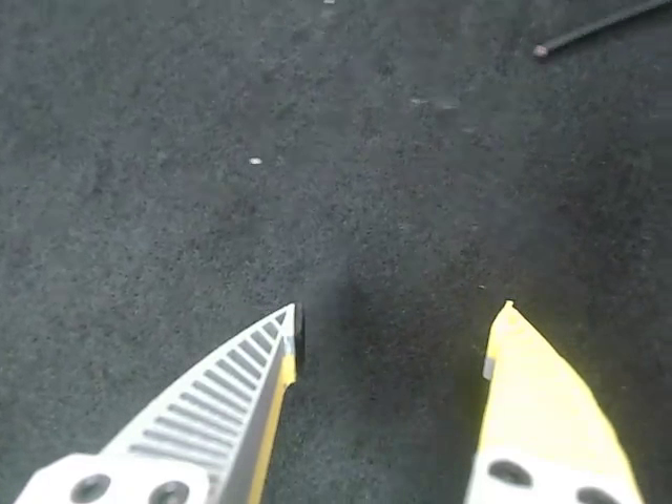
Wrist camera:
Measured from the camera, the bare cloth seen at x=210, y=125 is 14 cm away.
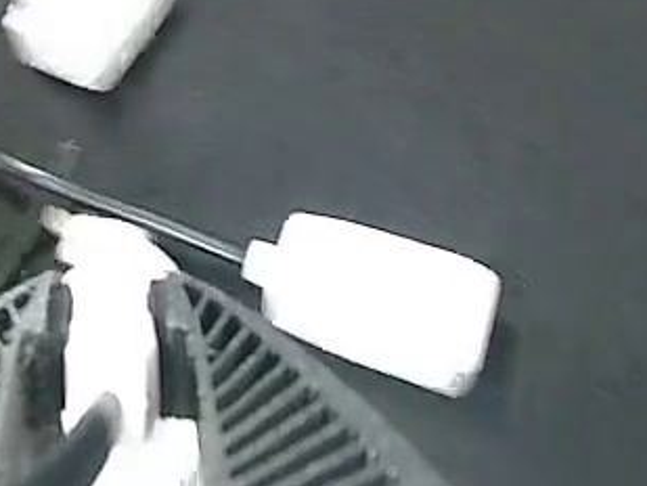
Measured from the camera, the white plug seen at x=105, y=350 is 12 cm away.
